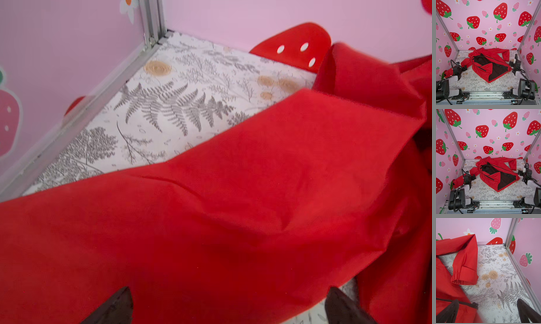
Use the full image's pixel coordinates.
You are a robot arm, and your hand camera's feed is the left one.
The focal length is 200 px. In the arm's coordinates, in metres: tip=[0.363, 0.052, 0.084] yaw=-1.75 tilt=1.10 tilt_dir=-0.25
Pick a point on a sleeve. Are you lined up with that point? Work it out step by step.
Sleeve: pixel (200, 228)
Where the gripper would land if it went straight down: (223, 305)
Gap right in the picture ≈ -0.020 m
Gap up in the picture ≈ 0.051 m
Picture right, in the arm's axes = (cos(yaw), sin(yaw)) = (cos(-1.75), sin(-1.75)) = (-0.178, -0.984)
Picture up, in the arm's axes = (-sin(yaw), cos(yaw)) = (0.984, -0.178)
Move = gap right × picture right + gap up × picture up = -0.020 × (-0.178, -0.984) + 0.051 × (0.984, -0.178) = (0.054, 0.011) m
New position = tip + move = (0.363, 0.052) + (0.054, 0.011) = (0.417, 0.063) m
Length of the move = √(0.054² + 0.011²) = 0.055 m
Lined up (within 0.02 m)? 0.055 ≥ 0.02, so no
